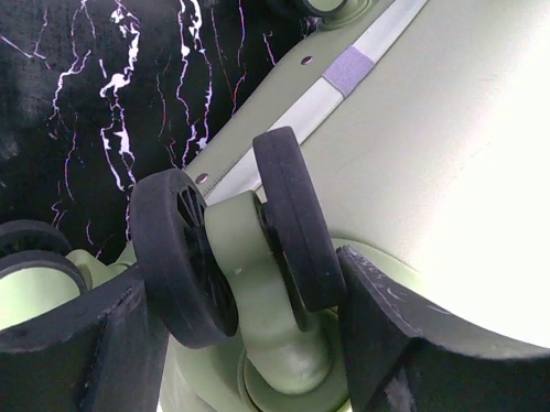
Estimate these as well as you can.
more distant of pixel <25, 7> / the wheel @ <295, 220>: Pixel <25, 7>
pixel <256, 347> depth: 12.2 centimeters
pixel <114, 403> camera distance: 8.3 centimeters
distance camera to pixel <300, 320>: 12.2 centimeters
camera proximity pixel <408, 220> vs pixel <92, 167>: Pixel <408, 220>
camera range to pixel <219, 21>: 31.7 centimeters
